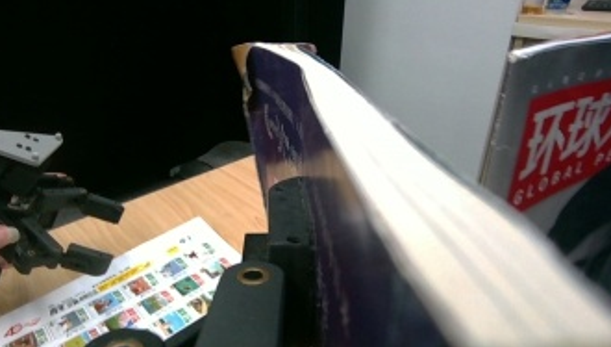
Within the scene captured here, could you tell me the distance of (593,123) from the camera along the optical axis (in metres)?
0.176

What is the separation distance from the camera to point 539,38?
51.97 inches

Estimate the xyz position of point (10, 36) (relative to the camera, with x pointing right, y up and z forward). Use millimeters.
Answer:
(-861, 400, 1123)

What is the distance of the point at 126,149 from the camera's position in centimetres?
154.1

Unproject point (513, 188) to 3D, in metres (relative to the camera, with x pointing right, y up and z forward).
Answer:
(0.077, -0.006, 0.154)

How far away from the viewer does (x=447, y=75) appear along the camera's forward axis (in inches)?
61.37

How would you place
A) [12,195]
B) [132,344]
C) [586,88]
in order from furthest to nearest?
[12,195]
[586,88]
[132,344]

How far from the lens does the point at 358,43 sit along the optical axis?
1.787m

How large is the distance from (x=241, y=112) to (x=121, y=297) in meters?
1.529

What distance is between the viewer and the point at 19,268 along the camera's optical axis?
0.323 metres

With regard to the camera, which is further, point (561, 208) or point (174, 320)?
point (174, 320)

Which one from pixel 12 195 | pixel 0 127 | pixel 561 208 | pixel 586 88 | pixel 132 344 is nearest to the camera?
pixel 132 344

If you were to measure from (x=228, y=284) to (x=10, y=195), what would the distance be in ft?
1.200

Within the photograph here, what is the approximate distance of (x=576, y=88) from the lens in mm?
157

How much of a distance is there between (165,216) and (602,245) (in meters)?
0.478

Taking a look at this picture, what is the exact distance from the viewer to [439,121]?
164.2cm

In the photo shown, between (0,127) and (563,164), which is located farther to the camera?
(0,127)

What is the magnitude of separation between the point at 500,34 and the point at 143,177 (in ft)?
4.725

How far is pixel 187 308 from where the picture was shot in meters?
0.377

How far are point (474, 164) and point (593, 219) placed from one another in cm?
145.7

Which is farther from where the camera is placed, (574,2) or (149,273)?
(574,2)

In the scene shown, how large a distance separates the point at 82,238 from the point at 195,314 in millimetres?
230

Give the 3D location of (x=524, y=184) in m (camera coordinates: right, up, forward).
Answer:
(0.084, -0.004, 0.160)
